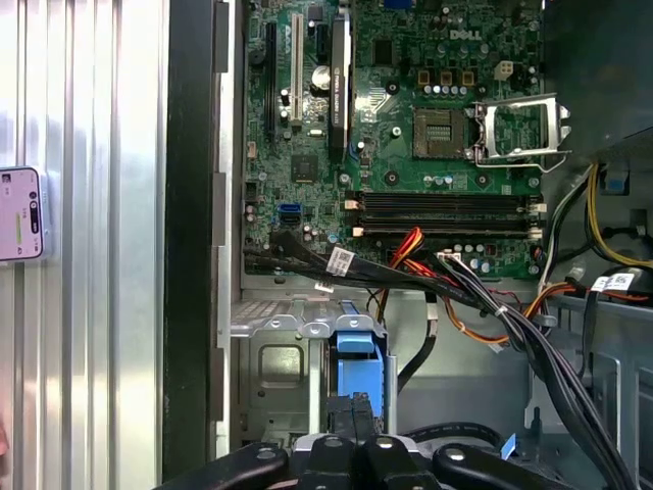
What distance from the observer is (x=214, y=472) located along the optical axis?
3.71 inches

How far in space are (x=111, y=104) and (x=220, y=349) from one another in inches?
10.63

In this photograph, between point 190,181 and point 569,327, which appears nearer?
point 190,181

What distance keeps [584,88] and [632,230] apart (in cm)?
13.5

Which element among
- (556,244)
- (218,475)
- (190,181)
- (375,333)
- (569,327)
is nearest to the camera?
(218,475)

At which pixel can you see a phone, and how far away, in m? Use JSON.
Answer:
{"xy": [20, 214], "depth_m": 0.328}

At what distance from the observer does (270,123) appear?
0.322m

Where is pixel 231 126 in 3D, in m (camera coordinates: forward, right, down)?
(0.179, -0.041, -0.054)

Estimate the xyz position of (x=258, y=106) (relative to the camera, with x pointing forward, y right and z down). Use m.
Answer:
(0.328, -0.054, -0.116)

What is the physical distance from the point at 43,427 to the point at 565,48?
52.3cm

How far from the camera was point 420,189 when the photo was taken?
1.085 ft

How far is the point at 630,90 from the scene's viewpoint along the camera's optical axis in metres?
0.249

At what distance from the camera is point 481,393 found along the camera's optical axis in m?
0.347

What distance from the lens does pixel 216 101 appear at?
0.575 ft

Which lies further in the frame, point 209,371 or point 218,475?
point 209,371

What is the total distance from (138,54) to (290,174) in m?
0.168

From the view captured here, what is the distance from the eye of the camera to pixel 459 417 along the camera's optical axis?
346mm

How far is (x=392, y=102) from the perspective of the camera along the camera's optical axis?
331 millimetres

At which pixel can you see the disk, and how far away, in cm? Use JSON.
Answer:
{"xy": [356, 371], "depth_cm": 18.8}
